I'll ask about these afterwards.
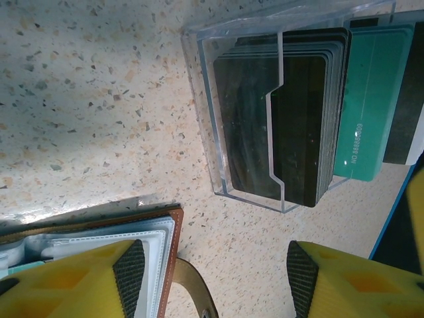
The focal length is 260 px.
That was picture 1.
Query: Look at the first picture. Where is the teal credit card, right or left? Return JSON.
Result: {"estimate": "right"}
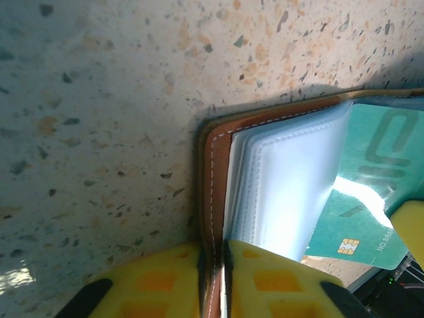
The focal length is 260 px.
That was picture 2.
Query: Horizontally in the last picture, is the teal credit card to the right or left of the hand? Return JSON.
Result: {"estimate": "right"}
